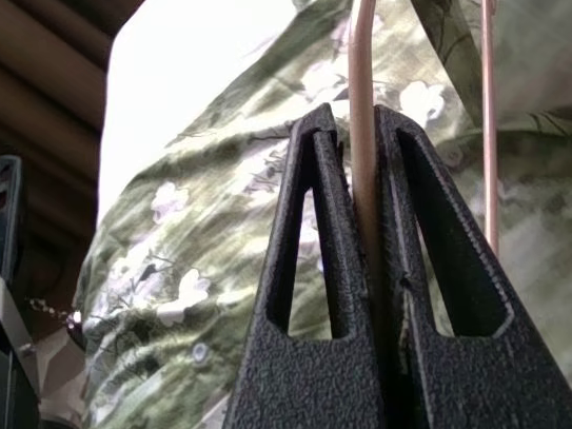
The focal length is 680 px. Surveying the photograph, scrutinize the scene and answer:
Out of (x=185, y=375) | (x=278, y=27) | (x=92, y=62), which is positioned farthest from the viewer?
(x=92, y=62)

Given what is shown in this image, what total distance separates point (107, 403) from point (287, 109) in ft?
0.84

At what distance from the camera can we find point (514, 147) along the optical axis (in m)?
0.37

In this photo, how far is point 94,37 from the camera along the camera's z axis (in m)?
1.57

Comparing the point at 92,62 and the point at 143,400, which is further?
the point at 92,62

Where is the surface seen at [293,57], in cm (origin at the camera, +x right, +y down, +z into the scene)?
(0.7, -13.2, 56.2)

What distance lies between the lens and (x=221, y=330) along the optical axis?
450 millimetres

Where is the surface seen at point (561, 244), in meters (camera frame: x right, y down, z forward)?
(0.135, 0.014, 0.329)

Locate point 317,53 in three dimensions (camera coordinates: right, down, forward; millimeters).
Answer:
(27, -132, 548)

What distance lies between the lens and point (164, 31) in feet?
2.53

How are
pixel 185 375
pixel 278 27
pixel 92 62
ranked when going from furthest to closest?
pixel 92 62, pixel 278 27, pixel 185 375

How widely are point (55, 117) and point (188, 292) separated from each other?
48.51 inches

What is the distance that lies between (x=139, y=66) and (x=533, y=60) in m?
0.52

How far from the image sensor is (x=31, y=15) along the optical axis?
1.49 m

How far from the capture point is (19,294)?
2.262 feet

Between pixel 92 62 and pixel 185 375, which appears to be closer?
pixel 185 375

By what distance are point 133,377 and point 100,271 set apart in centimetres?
14.9

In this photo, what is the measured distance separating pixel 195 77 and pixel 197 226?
19.2 centimetres

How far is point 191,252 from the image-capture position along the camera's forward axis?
52.9cm

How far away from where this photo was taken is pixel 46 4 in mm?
1493

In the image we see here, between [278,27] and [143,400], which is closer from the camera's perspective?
[143,400]

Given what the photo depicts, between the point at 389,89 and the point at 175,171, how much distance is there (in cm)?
21.8

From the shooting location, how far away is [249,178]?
1.710 feet
